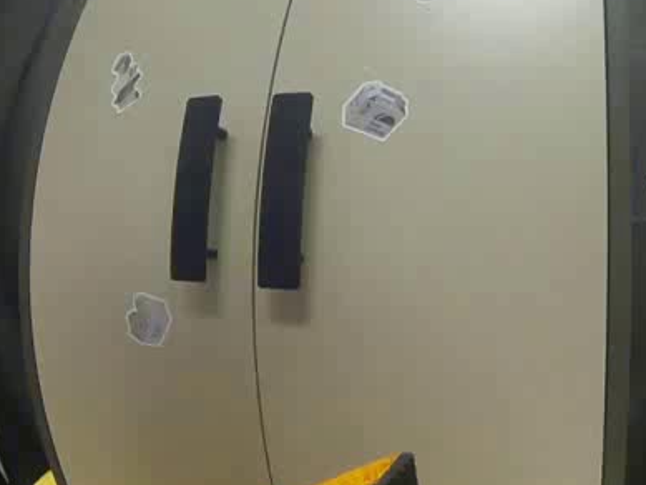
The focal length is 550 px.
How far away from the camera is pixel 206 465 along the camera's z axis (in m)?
0.396

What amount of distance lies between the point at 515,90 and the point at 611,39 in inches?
3.40

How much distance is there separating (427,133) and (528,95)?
7.6cm

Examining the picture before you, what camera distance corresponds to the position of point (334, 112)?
37.6 cm

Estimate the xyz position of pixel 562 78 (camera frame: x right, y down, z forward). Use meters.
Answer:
(0.157, -0.131, 0.326)

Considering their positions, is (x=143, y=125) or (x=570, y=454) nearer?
(x=570, y=454)

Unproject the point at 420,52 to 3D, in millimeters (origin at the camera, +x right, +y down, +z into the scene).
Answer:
(61, -154, 360)

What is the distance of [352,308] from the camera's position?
359 millimetres

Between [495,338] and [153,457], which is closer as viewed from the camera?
[495,338]

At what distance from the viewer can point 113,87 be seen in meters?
0.459

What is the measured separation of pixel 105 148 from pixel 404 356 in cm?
32.6

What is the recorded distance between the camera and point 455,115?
13.67 inches

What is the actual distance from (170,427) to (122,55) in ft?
1.190

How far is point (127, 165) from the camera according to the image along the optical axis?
438 mm

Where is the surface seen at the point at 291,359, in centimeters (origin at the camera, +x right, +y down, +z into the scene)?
(-2.6, 9.1, 37.1)

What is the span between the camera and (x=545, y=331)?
31.7cm

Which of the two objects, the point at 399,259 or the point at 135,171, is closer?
the point at 399,259

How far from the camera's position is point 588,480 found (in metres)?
0.299

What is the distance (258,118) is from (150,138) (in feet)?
0.349

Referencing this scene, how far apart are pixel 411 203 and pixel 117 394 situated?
0.319m

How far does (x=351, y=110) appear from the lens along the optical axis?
14.65 inches
